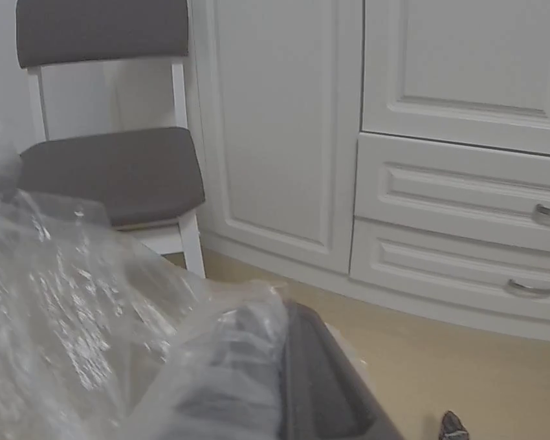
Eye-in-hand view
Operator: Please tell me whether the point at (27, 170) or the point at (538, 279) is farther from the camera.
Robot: the point at (538, 279)
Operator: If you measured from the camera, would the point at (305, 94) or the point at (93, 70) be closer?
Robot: the point at (305, 94)
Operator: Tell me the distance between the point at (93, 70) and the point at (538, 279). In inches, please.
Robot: 57.1in
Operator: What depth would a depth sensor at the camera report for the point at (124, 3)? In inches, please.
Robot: 22.1in
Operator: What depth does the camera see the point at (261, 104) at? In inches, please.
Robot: 27.2in
